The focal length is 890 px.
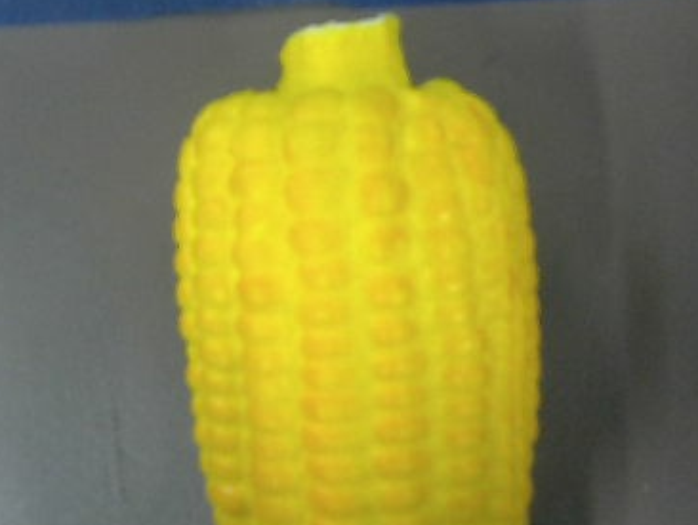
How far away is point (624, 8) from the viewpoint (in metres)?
0.16

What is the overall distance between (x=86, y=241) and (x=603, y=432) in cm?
10.1

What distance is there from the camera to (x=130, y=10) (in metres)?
0.15

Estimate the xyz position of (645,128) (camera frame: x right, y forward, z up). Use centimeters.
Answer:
(5.3, 16.2, 2.4)

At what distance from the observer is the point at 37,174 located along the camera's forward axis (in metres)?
0.15

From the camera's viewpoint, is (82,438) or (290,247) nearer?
(290,247)

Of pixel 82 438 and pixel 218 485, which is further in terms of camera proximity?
pixel 82 438

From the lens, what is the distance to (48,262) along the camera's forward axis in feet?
0.52

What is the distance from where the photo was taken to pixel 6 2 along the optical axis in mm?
152

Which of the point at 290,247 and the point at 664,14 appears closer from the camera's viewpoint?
the point at 290,247

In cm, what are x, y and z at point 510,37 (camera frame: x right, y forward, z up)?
(2.9, 15.8, 4.0)

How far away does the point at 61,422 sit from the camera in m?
0.16

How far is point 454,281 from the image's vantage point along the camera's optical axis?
111 millimetres

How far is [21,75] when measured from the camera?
153 mm

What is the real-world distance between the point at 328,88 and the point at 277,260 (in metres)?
0.03

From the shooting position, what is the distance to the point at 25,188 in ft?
0.51

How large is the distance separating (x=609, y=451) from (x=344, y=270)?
0.276ft

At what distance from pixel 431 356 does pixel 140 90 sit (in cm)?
7.8

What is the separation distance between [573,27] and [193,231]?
0.08 metres

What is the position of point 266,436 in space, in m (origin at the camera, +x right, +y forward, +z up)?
(-0.010, 0.110, -0.022)
